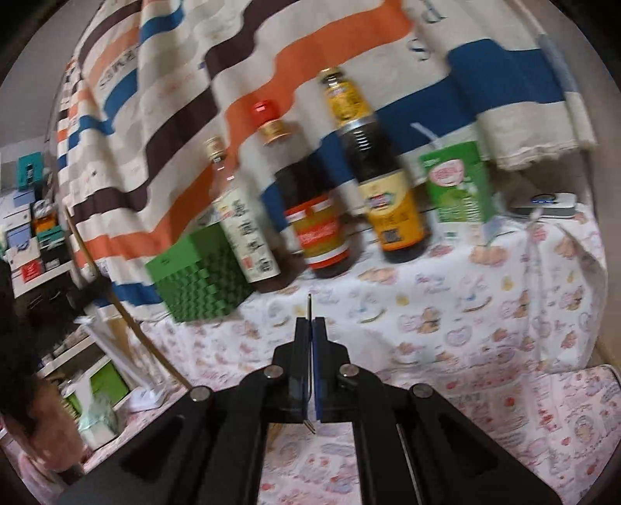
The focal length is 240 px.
- How far is point (362, 377) to point (206, 394)? Use mm. Digits only.
= 53
- Looking at this photo, what's the depth of point (449, 362)? Use mm. Digits only.
= 253
- Which of point (449, 411) and point (145, 117) is at the greater distance from the camera?
= point (145, 117)
- Need depth of point (265, 161) from the camera. Use mm. Digits only.
= 312
- please estimate depth for point (136, 278)
Use mm. Digits only.
= 480
- Give me the range from the camera to point (206, 394). Use mm. Digits only.
= 64
- What's the length of the vector from point (145, 117) to point (136, 278)? Use mm. Digits only.
= 379
- What's the z-distance of point (362, 377) from the camera? Use mm. Digits only.
= 74
